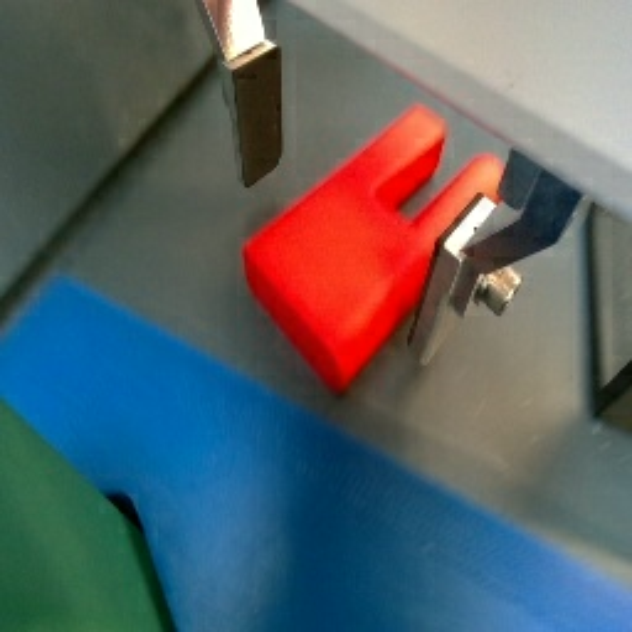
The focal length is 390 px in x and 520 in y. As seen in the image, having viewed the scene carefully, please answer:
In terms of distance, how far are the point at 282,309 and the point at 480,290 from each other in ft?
0.217

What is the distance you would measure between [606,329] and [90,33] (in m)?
0.233

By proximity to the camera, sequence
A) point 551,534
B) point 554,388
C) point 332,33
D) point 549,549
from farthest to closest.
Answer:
1. point 332,33
2. point 554,388
3. point 551,534
4. point 549,549

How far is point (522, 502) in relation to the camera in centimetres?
11.8

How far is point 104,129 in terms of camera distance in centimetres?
17.4

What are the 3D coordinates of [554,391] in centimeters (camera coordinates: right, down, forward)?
(8.7, 1.9, 13.6)

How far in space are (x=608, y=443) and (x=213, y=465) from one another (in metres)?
0.130

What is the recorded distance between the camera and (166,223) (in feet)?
0.558

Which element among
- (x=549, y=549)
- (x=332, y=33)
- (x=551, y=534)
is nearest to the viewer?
(x=549, y=549)

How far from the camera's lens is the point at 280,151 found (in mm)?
169

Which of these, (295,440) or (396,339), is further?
(396,339)

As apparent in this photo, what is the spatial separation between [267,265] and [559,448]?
4.28 inches

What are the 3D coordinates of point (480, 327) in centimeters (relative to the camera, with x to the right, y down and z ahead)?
(6.6, 0.2, 14.8)

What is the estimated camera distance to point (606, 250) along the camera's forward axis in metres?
0.157

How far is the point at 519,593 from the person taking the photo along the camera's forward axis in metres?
0.063

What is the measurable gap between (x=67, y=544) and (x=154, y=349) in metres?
0.044

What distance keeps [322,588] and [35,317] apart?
76mm

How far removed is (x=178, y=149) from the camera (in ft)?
0.634

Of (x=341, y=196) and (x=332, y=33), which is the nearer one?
(x=341, y=196)

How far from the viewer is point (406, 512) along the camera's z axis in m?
0.068

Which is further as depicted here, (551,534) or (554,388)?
(554,388)

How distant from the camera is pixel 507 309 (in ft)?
0.496

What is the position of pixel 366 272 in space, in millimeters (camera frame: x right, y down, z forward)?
(20, -12, 136)
